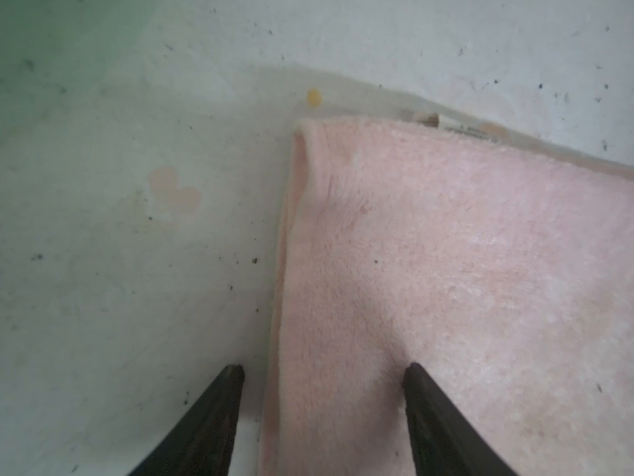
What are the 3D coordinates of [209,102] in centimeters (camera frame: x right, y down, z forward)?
(-3.6, -4.3, 9.0)

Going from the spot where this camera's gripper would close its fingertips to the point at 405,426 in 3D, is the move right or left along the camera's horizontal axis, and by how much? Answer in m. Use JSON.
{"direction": "right", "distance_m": 0.033}

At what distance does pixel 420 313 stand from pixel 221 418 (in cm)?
7.4

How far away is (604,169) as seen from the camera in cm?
14.1

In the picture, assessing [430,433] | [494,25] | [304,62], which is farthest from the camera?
[494,25]

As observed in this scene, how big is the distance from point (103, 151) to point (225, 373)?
0.076 m

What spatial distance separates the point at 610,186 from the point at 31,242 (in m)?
0.223

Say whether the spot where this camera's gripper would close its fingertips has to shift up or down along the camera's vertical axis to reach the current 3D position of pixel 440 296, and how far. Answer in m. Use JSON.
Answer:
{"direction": "up", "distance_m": 0.027}

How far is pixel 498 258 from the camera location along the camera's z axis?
0.102m

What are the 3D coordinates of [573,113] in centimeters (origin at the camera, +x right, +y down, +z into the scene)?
(13.5, -6.1, 13.4)

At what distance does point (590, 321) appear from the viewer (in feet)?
0.370

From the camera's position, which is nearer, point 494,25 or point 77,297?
point 77,297

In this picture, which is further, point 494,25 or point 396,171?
point 494,25

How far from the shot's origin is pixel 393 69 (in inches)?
4.17

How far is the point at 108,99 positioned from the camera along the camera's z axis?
83mm

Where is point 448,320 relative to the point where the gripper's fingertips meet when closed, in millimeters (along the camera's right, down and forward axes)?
(49, -19, 6)

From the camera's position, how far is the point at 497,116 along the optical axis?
12.0 cm

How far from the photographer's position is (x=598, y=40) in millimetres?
137

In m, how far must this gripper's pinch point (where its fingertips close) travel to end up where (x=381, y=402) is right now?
0.026

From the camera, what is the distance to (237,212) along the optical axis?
0.096m

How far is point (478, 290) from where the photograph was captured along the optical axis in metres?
0.101

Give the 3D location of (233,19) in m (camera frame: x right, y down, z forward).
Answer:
(-0.028, -0.070, 0.090)

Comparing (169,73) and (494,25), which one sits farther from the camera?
(494,25)

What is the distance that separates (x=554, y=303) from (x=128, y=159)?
16.7 centimetres

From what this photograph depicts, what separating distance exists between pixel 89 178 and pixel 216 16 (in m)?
0.064

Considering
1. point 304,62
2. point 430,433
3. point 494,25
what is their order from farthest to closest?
point 494,25, point 304,62, point 430,433

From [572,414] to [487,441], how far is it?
0.041m
